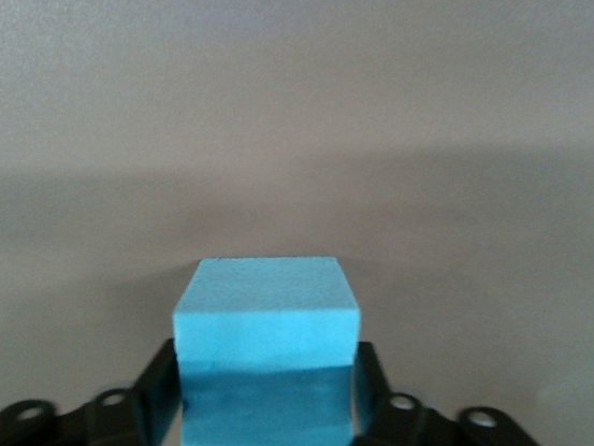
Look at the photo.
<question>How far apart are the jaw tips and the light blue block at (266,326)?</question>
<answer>About 0.035m.</answer>
